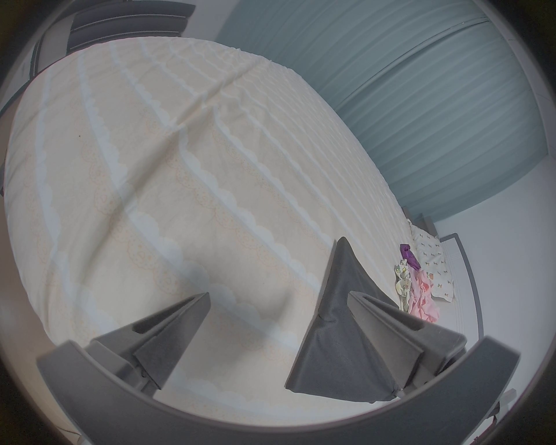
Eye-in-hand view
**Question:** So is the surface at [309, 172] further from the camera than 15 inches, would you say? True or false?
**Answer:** false

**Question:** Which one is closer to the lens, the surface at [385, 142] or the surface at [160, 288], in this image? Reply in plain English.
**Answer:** The surface at [160, 288] is closest.

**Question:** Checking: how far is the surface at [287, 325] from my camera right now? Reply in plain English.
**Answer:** It's 5.5 inches away.

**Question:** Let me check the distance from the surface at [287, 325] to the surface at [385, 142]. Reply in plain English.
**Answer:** Close to 63.3 inches.

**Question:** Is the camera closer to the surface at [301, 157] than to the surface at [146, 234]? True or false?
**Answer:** false

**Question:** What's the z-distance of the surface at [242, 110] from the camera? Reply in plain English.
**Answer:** Roughly 8.9 inches from the viewpoint.

